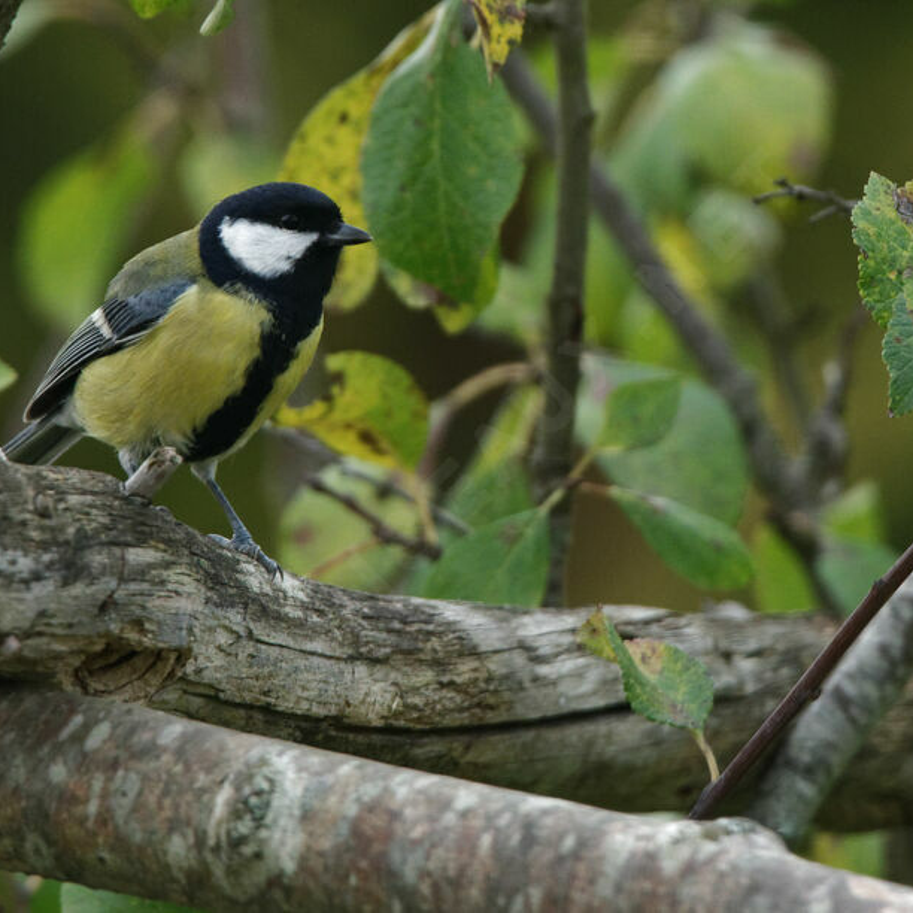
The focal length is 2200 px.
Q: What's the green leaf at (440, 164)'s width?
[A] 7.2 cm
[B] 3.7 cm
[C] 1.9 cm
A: B
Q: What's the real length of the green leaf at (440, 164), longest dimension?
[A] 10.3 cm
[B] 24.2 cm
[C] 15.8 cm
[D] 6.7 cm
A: D
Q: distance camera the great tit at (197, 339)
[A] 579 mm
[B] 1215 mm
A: A
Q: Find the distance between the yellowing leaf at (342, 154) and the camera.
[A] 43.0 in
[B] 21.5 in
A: B
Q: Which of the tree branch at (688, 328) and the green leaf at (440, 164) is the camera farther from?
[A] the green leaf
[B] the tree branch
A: B
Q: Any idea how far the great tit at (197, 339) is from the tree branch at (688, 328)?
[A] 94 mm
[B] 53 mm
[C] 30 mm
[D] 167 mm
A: D
